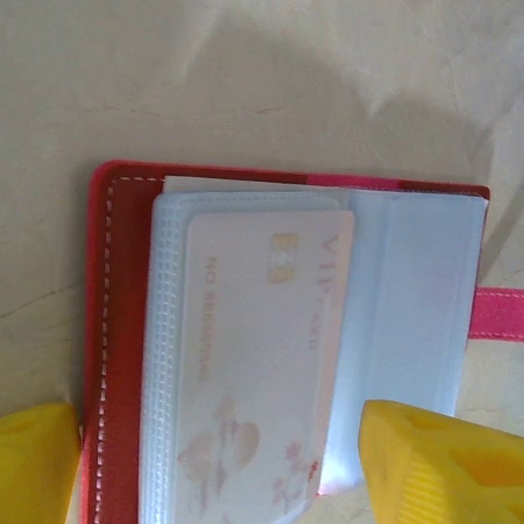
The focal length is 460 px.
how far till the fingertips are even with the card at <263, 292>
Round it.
Approximately 2 centimetres.

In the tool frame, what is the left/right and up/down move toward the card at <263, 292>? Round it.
Right 1 centimetre, up 2 centimetres.

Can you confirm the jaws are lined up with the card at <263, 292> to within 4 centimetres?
Yes.

